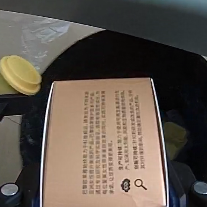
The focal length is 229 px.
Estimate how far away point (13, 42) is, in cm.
48.4
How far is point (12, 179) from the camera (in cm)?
106.0
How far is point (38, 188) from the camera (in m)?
0.074
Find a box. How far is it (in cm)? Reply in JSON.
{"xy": [103, 146], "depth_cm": 7.6}
